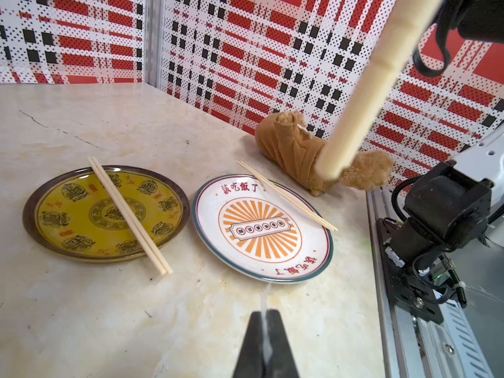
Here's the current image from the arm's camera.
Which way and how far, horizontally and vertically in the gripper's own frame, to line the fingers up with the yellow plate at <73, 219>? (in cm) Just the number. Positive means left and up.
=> (19.9, -3.8)
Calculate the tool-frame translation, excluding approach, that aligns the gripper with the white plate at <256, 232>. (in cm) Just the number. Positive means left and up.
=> (0.9, -9.3)
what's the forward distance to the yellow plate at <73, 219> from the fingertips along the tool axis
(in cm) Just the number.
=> 13.6
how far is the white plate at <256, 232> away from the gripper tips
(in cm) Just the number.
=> 21.3
